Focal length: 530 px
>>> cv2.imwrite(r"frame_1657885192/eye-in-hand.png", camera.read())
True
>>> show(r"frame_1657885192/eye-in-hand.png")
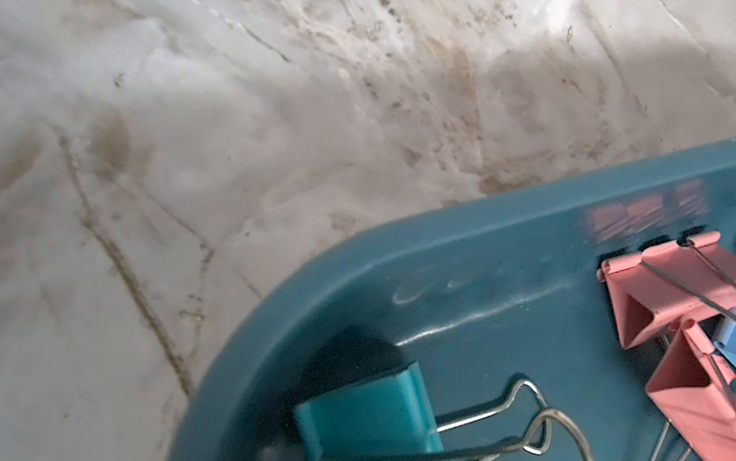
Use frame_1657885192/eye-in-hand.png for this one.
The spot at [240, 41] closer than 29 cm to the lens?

yep

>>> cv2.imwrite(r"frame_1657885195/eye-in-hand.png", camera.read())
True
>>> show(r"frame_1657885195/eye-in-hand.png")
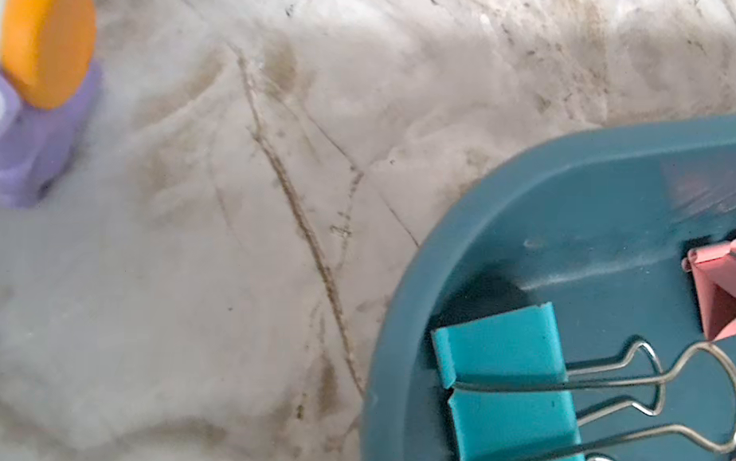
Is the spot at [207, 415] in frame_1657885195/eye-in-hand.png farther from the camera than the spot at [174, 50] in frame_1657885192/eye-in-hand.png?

nope

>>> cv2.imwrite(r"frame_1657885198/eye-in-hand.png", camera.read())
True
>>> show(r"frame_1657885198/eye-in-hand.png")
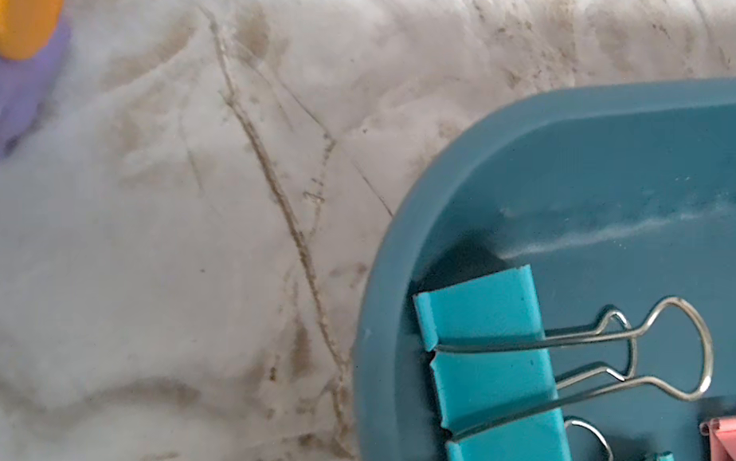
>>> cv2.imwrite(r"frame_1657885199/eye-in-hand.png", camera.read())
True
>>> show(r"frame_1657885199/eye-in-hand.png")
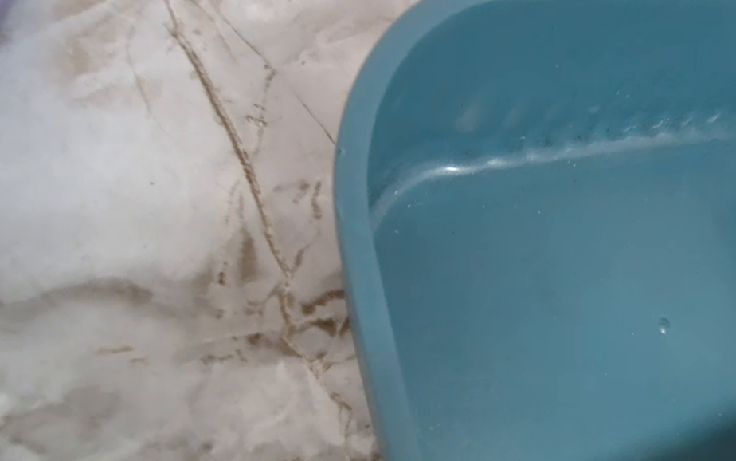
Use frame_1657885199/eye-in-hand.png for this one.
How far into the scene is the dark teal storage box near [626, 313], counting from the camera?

17.4 cm

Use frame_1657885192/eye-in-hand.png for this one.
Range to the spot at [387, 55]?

17.1 cm

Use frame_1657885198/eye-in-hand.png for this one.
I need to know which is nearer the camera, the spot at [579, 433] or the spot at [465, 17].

the spot at [579, 433]

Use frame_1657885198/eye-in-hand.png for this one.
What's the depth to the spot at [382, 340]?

8.0 cm

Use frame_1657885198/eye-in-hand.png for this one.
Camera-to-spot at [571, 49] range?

17.8 cm

